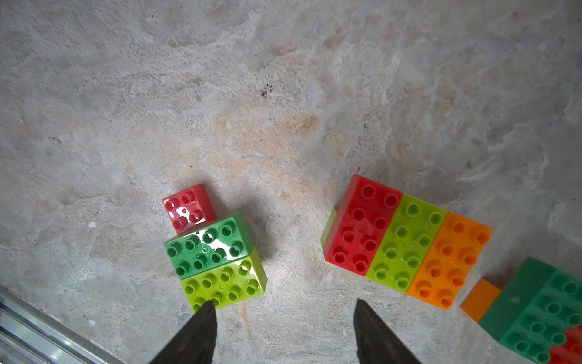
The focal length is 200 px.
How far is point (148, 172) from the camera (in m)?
0.201
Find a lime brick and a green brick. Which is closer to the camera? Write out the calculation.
Lime brick: at (235, 281), depth: about 16.5 cm
Green brick: at (417, 220), depth: about 14.2 cm
Compare the depths: 14.2 < 16.5
Closer to the camera: green brick
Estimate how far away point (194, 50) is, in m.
0.181
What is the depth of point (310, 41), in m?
0.171
